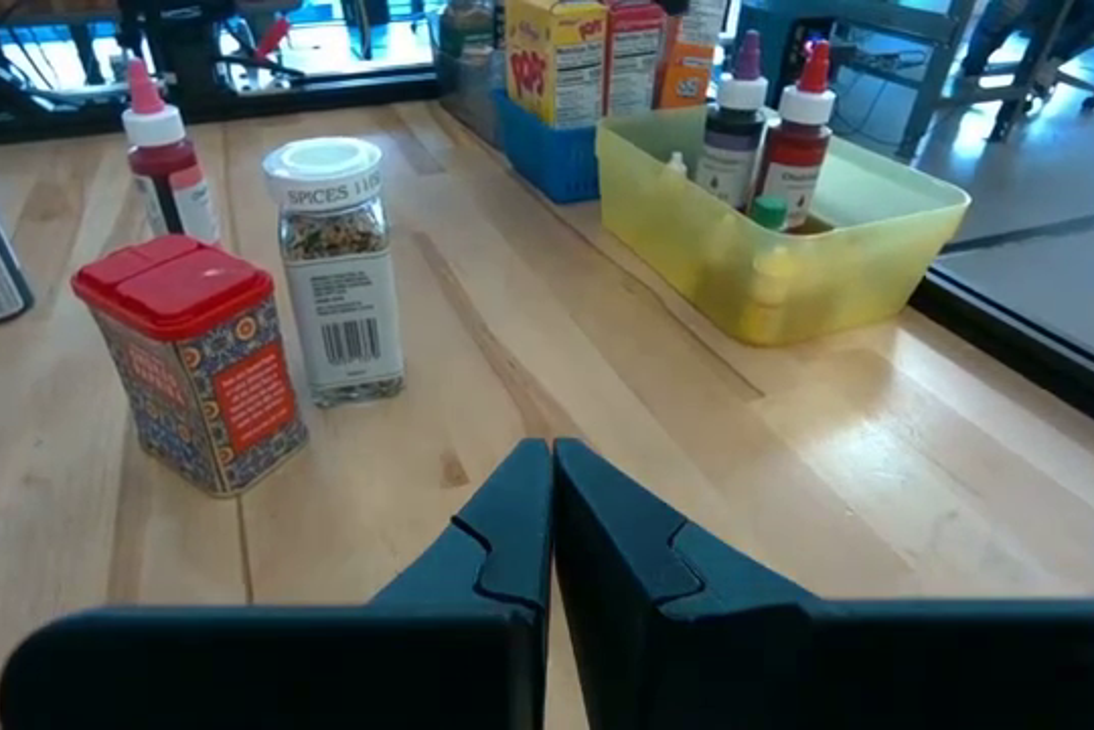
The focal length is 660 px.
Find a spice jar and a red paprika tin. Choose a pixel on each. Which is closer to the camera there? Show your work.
Spice jar: pixel (337, 264), depth ≈ 25.7 cm
Red paprika tin: pixel (189, 366), depth ≈ 21.9 cm
Comparison: 21.9 < 25.7
Closer to the camera: red paprika tin
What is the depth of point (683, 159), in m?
0.460
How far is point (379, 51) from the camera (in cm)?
71.0
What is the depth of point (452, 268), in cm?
40.2
